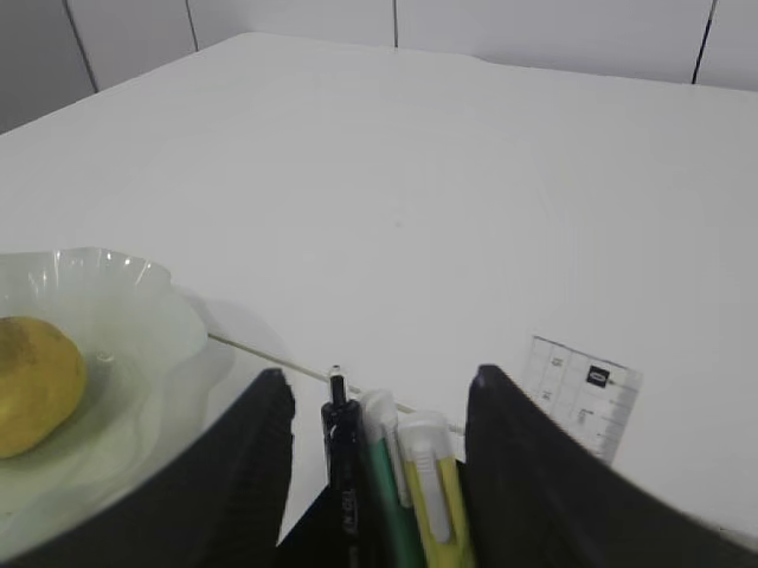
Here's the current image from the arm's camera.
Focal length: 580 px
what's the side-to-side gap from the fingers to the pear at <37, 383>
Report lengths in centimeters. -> left 16.8 cm
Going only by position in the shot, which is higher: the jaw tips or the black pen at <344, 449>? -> the jaw tips
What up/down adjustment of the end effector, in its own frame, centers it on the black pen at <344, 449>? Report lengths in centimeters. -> down 4.5 cm
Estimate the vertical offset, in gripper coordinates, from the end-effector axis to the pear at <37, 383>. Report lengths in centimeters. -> down 10.6 cm
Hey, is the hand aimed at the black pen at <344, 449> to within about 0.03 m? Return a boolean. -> false
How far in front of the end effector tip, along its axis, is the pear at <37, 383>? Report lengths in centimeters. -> 14.9 cm
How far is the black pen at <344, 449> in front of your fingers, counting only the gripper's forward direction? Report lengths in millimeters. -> 30 mm
